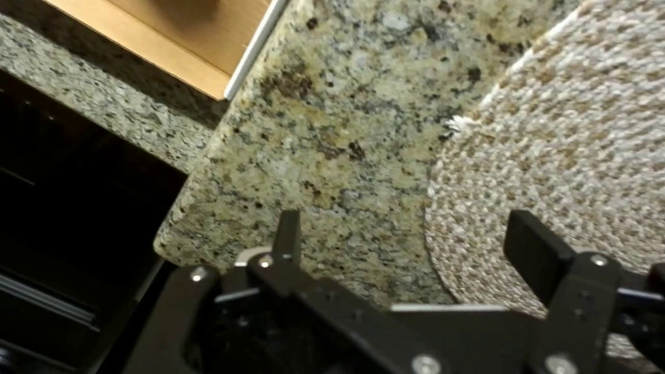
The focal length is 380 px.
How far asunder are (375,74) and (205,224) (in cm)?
20.2

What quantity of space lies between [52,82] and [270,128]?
296 mm

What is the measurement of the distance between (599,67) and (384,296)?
255 millimetres

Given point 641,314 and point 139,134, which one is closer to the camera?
point 641,314

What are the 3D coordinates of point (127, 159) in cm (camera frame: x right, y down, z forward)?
(-71.9, -9.9, 131.8)

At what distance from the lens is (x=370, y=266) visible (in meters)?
0.348

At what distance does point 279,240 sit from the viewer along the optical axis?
0.426ft

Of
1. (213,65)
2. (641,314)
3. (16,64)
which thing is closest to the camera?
(641,314)

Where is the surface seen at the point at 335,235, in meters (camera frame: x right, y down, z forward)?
(0.001, 0.041, 0.329)

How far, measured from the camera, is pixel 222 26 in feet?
1.124

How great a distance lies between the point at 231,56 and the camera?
0.358m

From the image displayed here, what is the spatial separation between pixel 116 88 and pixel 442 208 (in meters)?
0.351

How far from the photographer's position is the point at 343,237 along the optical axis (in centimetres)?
32.8

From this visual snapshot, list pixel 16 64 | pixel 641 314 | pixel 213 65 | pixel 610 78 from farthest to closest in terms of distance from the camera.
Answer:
pixel 16 64 → pixel 213 65 → pixel 610 78 → pixel 641 314

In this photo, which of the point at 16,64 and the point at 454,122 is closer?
the point at 454,122

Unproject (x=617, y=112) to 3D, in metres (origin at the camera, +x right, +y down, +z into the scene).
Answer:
(0.170, -0.045, 0.230)

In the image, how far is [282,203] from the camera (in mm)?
313

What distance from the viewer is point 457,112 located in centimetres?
24.7

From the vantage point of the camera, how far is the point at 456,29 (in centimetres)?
21.5

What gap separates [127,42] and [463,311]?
1.151 ft

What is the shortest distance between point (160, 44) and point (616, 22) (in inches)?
13.49

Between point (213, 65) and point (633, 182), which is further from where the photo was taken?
point (213, 65)

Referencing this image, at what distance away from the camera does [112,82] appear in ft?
1.301
